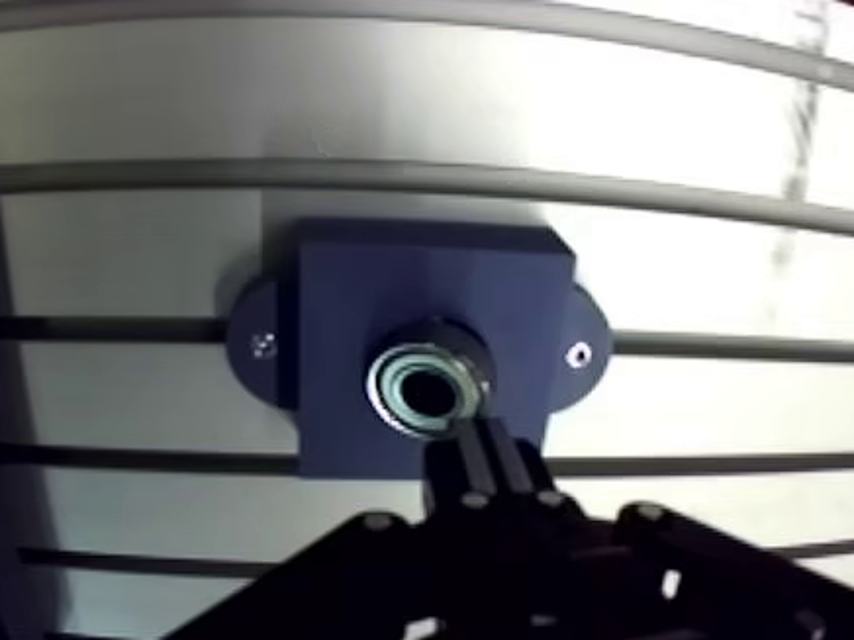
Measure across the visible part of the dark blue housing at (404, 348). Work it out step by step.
True size ≈ 11.9 cm
Edges: (226, 348), (612, 348)
Size in the image = 612 − 226 = 386 px
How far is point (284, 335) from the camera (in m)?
0.221
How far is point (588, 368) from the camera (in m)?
0.228
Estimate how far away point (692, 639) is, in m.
0.088
